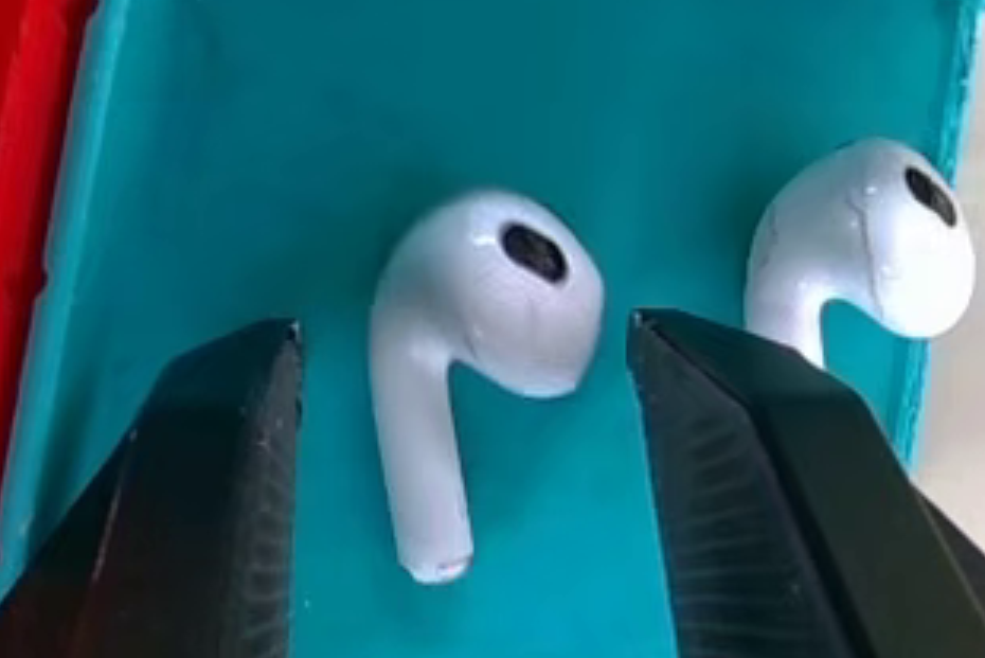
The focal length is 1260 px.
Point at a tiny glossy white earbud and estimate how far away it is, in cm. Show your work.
Position in the image: (862, 230)
Endpoints: (746, 275), (963, 224)
Size in pixels = √((963 - 746)² + (275 - 224)²) = 223 px
Actual size ≈ 2.0 cm
Depth = focal length · actual size / size in pixels = 1260 · 2.0 / 223 = 11.3 cm
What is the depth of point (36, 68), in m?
0.09
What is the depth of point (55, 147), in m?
0.09
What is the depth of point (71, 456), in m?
0.10
